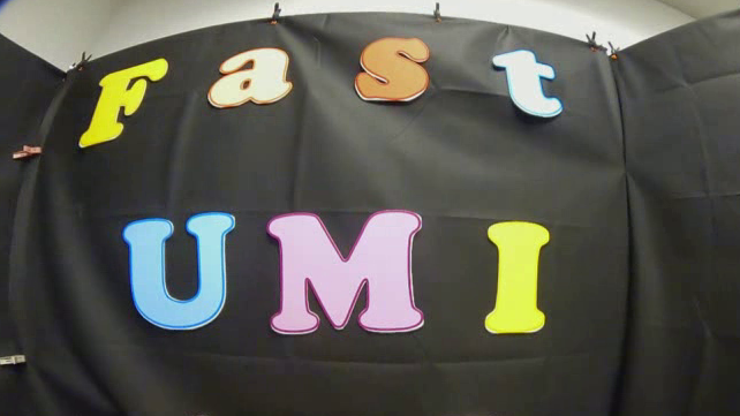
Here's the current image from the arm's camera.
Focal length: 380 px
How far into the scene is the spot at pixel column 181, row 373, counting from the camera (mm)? 814 millimetres
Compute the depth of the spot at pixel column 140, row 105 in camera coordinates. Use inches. 39.5 inches
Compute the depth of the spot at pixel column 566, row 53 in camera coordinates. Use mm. 1165 millimetres
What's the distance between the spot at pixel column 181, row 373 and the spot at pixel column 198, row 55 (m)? 1.105 metres
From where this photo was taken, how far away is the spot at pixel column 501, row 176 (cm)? 100.3 centimetres
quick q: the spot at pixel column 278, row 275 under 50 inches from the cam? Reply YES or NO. YES
